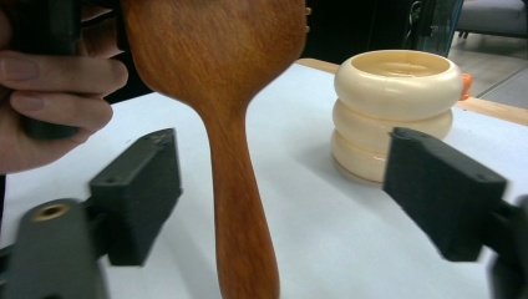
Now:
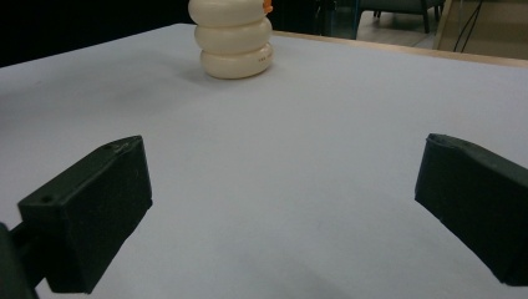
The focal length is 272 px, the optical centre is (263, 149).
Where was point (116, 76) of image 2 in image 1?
hidden
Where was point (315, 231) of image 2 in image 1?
out of view
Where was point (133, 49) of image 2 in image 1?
hidden
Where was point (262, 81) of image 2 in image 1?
hidden
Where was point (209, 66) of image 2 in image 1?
[346, 155]
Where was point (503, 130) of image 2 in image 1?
out of view
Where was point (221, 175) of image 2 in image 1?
out of view
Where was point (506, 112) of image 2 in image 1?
out of view
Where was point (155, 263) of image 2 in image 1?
out of view
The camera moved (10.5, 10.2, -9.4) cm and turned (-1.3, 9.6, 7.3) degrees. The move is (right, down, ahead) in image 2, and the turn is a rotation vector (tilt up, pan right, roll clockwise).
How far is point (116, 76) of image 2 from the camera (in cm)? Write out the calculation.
In image 1: hidden, so can't triangulate
Depth ≈ 40.7 cm
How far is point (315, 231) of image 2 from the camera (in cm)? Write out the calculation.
In image 1: out of view, so can't triangulate
Depth ≈ 15.9 cm
